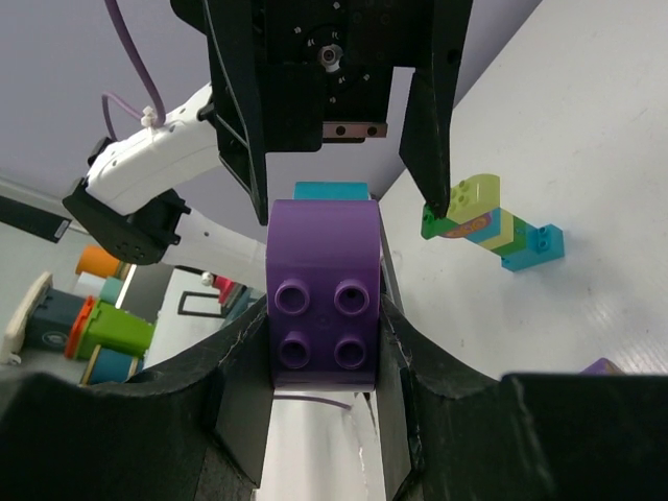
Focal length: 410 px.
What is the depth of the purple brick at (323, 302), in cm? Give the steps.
Real size ≈ 5.7 cm
Edges: (323, 200), (323, 389)
Apparent size = 389 - 200 = 189 px
Depth = focal length × real size / apparent size = 410 × 5.7 / 189 = 12.4 cm
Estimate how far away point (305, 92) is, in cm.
22.1
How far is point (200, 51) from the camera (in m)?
0.633
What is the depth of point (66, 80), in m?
0.641
